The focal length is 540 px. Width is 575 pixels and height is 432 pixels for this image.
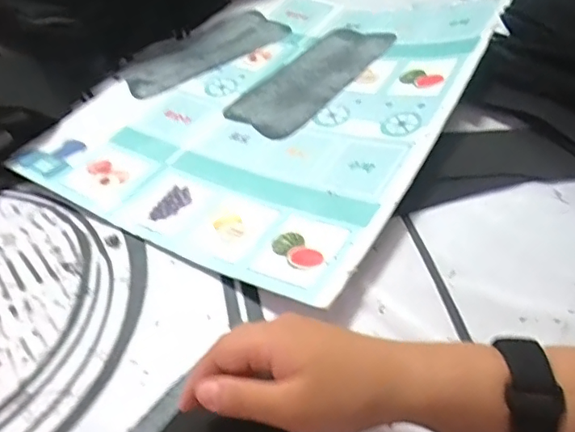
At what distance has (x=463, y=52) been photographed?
0.596 m

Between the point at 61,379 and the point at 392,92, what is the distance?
42.4 centimetres

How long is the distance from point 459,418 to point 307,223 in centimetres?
22.3

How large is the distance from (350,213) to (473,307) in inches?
4.94

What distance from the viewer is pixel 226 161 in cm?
55.1

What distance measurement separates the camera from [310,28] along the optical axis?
0.743m

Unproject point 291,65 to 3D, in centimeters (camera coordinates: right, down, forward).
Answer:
(0.5, -18.9, 68.0)

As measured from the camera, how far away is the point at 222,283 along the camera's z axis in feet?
1.467

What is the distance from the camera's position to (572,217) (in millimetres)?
467

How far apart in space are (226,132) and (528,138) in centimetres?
31.1

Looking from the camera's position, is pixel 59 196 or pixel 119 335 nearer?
pixel 119 335

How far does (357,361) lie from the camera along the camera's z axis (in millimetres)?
282

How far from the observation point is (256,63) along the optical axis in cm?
68.7

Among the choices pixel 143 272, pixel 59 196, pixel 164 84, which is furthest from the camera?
pixel 164 84

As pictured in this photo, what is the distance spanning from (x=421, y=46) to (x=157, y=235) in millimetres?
381

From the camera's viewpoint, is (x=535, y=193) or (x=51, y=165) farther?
(x=51, y=165)

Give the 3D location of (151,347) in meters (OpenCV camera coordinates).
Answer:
(-0.103, 0.099, 0.411)

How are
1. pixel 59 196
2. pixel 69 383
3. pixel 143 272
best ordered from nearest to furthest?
pixel 69 383, pixel 143 272, pixel 59 196

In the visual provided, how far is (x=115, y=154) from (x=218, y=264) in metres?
0.198

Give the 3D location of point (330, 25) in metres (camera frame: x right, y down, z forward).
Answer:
(0.059, -0.261, 0.744)

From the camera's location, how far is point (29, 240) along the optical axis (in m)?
0.501

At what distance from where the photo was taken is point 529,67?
57.2 cm
